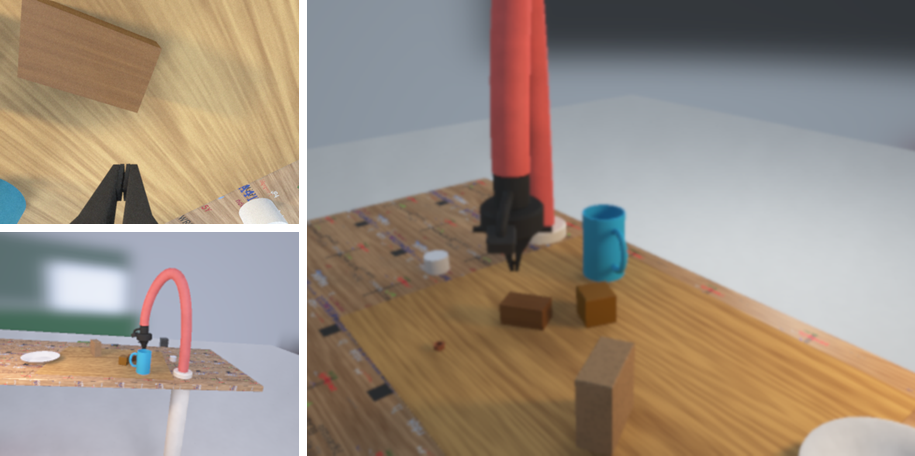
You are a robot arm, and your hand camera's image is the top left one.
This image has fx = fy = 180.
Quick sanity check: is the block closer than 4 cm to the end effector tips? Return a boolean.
false
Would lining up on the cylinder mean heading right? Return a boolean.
true
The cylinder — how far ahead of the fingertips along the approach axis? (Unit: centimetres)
About 4.9 cm.
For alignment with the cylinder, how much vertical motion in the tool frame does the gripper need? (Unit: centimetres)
10.0 cm down in the tool frame.
